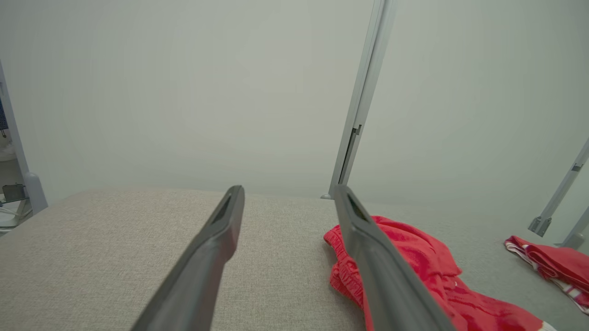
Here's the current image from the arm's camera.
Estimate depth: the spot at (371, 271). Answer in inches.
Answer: Roughly 2.6 in
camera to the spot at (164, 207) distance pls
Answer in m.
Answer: Roughly 0.388 m
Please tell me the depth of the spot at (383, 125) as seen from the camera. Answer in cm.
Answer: Roughly 75.1 cm
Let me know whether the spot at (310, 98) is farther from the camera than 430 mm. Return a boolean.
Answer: True
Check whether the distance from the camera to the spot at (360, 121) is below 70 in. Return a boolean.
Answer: True
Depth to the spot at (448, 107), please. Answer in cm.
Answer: Roughly 74.8 cm
